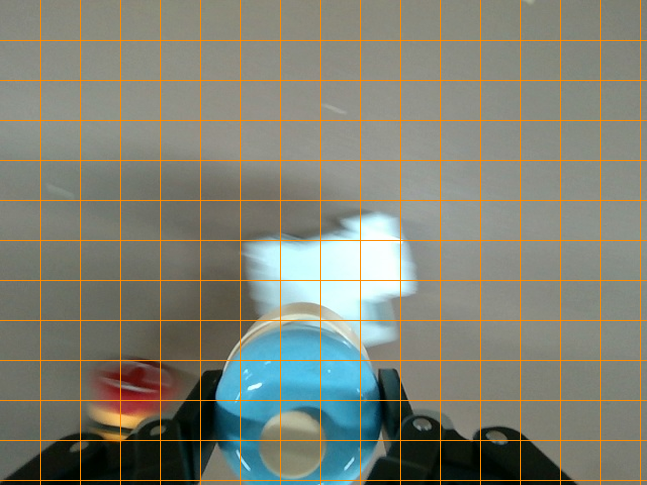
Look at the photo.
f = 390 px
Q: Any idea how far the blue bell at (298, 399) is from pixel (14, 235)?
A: 21.5 centimeters
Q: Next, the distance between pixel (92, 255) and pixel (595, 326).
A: 32.3 centimeters
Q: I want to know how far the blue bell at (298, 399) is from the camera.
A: 12.3 centimeters
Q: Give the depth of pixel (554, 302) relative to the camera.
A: 25.2 centimeters
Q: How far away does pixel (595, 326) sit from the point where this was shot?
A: 25.5 centimeters
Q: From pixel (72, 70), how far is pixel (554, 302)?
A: 32.6 centimeters
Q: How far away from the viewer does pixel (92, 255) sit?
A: 23.5 centimeters
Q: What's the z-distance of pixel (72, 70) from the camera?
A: 22.2 centimeters
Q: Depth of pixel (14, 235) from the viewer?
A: 23.1 centimeters
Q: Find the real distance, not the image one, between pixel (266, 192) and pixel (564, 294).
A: 20.2 centimeters
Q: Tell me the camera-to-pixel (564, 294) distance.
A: 25.2 centimeters
